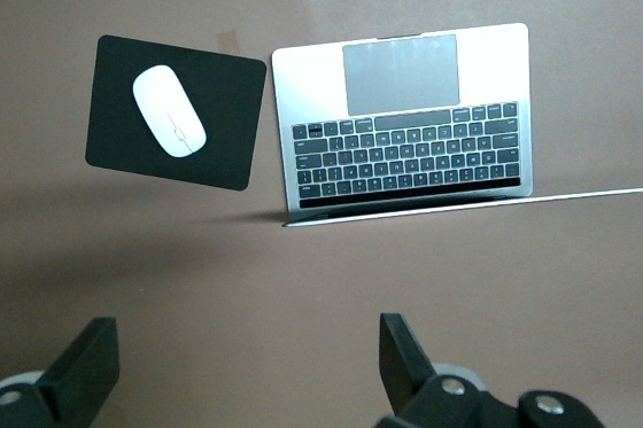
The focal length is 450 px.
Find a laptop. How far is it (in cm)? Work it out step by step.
Location: (407, 124)
Endpoints: (280, 138), (529, 111)
Size in the image = sqrt((529 - 280)**2 + (138 - 111)**2) = 250 px
True size ~ 30.2 cm
Depth = focal length * true size / size in the image = 450 * 30.2 / 250 = 54.4 cm
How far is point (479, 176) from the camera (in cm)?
54.3
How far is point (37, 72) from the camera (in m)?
0.542
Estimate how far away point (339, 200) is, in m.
0.550
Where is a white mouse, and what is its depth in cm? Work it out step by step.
Location: (162, 100)
Endpoints: (145, 70), (190, 153)
Size in the image = sqrt((190 - 145)**2 + (153 - 70)**2) = 94 px
True size ~ 11.1 cm
Depth = focal length * true size / size in the image = 450 * 11.1 / 94 = 53.1 cm
